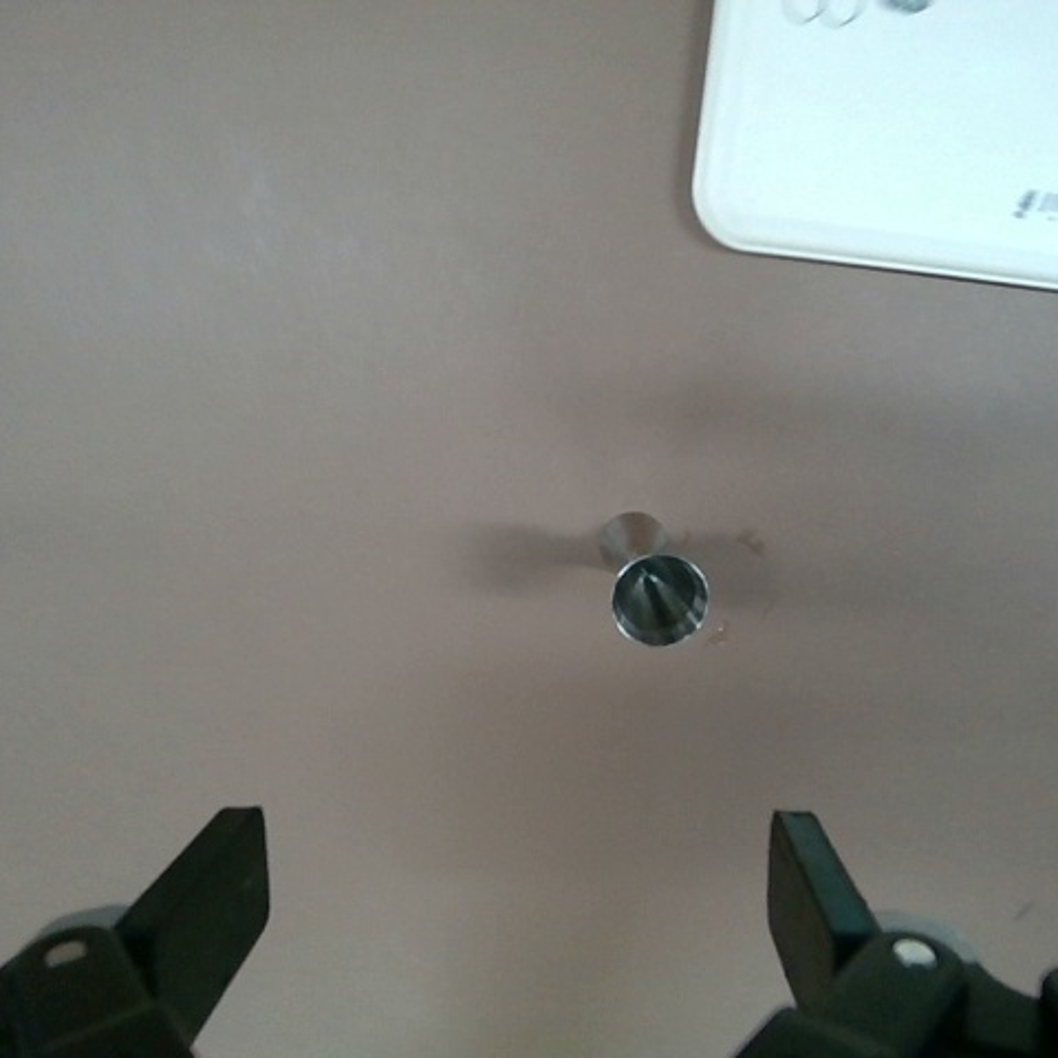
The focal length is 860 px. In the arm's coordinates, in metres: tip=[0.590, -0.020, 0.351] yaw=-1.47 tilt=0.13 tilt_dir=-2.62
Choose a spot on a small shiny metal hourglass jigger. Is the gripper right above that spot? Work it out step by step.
Small shiny metal hourglass jigger: at (660, 589)
Where the gripper would land: (520, 517)
Error right in the picture ≈ 0.068 m
Error up in the picture ≈ -0.018 m
Picture right, in the arm's axes = (cos(yaw), sin(yaw)) = (cos(-1.47), sin(-1.47)) = (0.101, -0.995)
Picture up, in the arm's axes = (-sin(yaw), cos(yaw)) = (0.995, 0.101)
Move = error right * picture right + error up * picture up = 0.068 * (0.101, -0.995) + (-0.018) * (0.995, 0.101) = (-0.011, -0.069) m
Goal = tip + move = (0.590, -0.020) + (-0.011, -0.069) = (0.579, -0.089) m
Length of the move = sqrt((-0.011)^2 + (-0.069)^2) = 0.070 m
Lined up (within 0.02 m)? 0.070 >= 0.02, so no
